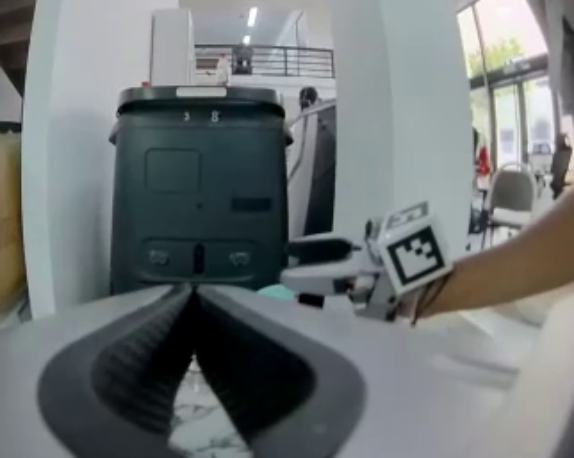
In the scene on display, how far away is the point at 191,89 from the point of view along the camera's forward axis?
0.570 metres

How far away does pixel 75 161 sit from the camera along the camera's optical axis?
24.68 inches

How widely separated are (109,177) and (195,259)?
575 millimetres

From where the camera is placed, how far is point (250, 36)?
5.095m

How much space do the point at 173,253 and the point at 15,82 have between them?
8.694 feet

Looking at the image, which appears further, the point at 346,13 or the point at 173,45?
the point at 173,45

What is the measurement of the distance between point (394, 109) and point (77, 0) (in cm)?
92.9

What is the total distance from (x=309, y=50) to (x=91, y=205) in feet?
21.240

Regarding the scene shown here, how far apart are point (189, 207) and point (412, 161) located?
537mm

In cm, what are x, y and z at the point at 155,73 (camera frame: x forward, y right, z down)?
(141.4, -82.1, -101.9)

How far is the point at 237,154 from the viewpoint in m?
0.715

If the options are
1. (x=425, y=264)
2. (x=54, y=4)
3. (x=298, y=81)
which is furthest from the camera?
(x=298, y=81)

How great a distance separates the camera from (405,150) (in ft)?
1.597

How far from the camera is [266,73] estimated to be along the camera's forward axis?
5.608m

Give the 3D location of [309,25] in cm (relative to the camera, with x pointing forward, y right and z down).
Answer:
(539.8, 87.2, -465.9)

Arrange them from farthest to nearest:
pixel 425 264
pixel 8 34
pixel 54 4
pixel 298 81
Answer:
1. pixel 298 81
2. pixel 8 34
3. pixel 54 4
4. pixel 425 264

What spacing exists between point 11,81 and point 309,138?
275.0 centimetres

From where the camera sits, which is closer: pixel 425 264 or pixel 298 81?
pixel 425 264

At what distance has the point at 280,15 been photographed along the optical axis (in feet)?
16.518

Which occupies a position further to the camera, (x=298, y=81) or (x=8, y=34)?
(x=298, y=81)

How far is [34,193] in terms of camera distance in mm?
503

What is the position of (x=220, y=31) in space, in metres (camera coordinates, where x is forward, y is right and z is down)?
(4.782, -1.210, -4.357)

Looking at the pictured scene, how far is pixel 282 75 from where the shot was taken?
5.671 meters
